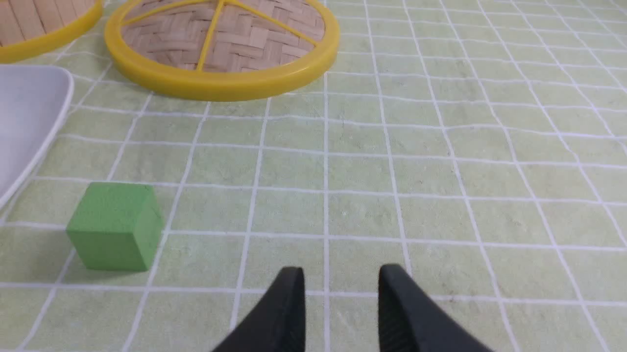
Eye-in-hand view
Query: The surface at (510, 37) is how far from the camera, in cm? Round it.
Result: Roughly 51 centimetres.
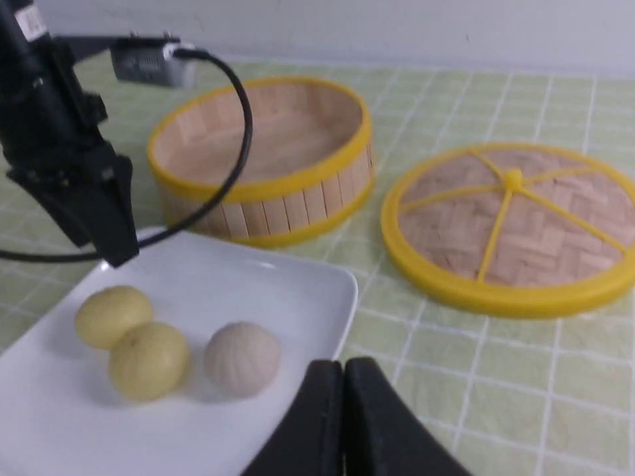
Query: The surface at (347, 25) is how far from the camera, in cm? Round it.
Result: Roughly 85 centimetres.
